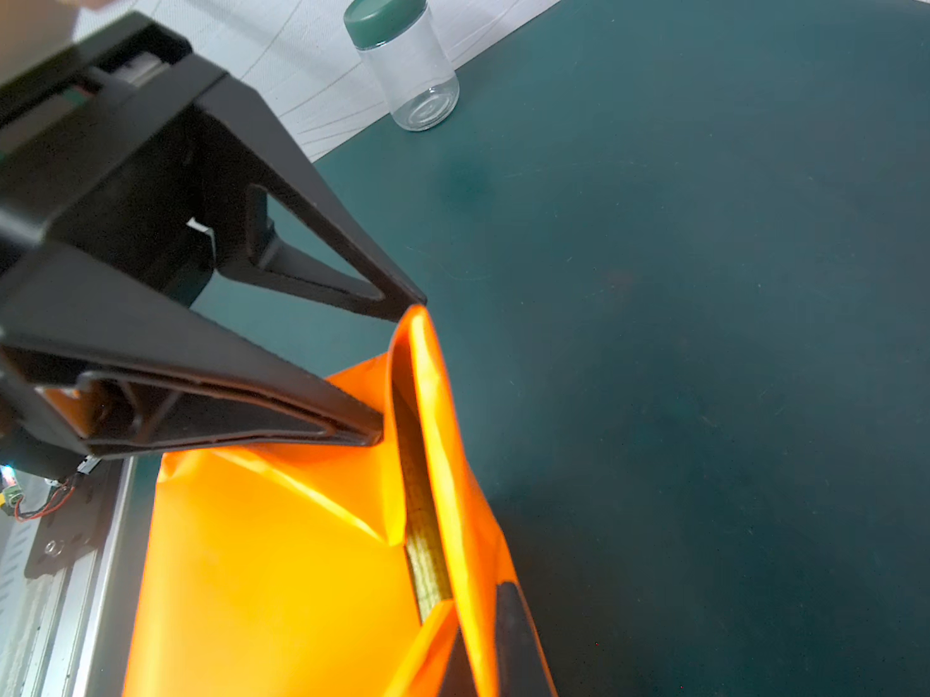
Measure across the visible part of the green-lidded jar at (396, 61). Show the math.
Actual size ≈ 7.3 cm
Edge pixels: (373, 71), (440, 43)
Size in the image = √((440 − 373)² + (71 − 43)²) = 73 px
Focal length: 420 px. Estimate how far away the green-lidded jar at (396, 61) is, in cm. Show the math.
Distance = focal length × actual size ÷ size in the image = 420 × 7.3 ÷ 73 = 42.0 cm
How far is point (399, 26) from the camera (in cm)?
40.0
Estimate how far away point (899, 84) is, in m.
0.29
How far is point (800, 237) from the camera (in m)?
0.26
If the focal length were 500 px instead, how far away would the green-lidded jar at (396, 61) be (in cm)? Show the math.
Distance = focal length × actual size ÷ size in the image = 500 × 7.3 ÷ 73 = 50.0 cm
